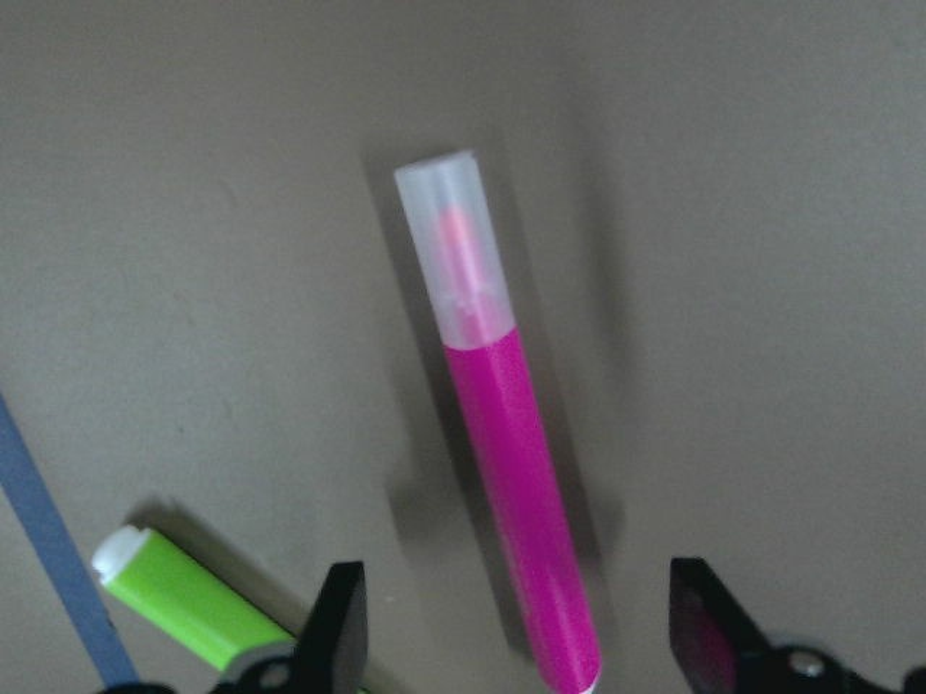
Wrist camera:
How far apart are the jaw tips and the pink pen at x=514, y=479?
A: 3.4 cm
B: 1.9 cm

A

